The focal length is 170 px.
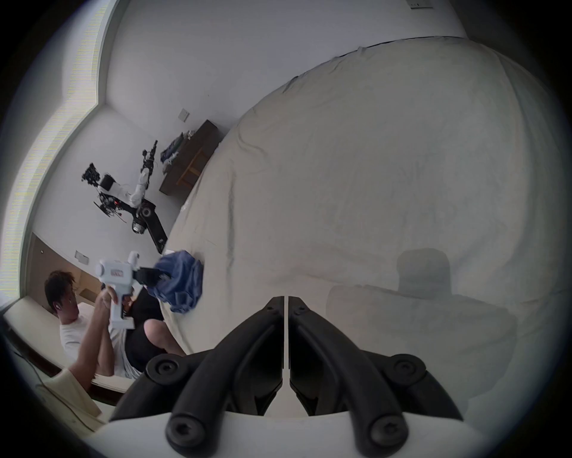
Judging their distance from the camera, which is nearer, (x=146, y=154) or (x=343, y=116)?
(x=343, y=116)

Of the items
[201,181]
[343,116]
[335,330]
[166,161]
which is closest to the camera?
[335,330]

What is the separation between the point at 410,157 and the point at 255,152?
1.490 feet

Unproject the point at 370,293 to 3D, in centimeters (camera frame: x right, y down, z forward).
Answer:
(8.1, 6.1, 14.3)

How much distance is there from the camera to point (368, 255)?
0.534 feet

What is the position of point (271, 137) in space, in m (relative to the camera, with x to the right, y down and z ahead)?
(-0.047, -0.294, 0.493)

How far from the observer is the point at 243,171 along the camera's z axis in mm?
494

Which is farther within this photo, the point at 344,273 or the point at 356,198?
the point at 356,198

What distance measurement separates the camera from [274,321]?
7.9 centimetres

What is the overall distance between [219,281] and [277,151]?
1.111 feet

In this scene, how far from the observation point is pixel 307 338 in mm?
67

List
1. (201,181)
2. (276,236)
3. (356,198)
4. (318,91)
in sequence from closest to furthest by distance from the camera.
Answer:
(356,198), (276,236), (318,91), (201,181)

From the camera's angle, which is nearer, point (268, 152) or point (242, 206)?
point (242, 206)

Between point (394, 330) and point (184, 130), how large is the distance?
227.3 centimetres

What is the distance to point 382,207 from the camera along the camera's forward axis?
0.173m

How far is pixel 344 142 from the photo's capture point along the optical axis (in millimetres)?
265

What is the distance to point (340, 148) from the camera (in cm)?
26.5

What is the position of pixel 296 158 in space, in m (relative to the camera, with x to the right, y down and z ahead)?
(0.022, -0.148, 0.335)

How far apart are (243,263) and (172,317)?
1.163 feet

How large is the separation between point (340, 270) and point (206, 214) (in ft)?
1.607

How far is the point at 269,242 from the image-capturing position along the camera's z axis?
271 mm

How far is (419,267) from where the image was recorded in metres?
0.123

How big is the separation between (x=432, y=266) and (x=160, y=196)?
2.482 metres
